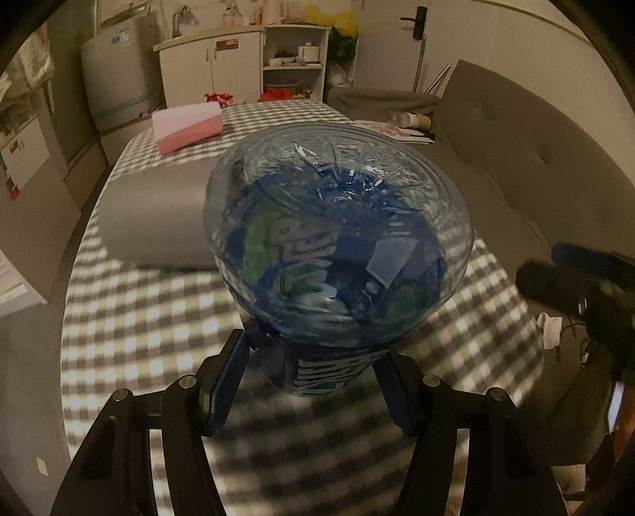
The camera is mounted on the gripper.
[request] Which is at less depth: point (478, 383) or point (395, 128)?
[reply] point (478, 383)
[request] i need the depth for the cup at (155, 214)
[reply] 0.11 meters
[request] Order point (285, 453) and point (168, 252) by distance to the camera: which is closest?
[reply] point (285, 453)
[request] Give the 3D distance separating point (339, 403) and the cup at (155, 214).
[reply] 0.14 meters
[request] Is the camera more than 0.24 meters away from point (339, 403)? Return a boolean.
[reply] false
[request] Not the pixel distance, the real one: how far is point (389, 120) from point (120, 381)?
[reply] 1.18 meters
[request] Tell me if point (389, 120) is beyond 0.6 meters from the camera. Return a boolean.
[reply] true
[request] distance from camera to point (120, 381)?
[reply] 0.11 meters
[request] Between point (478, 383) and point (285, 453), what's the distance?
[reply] 0.13 meters
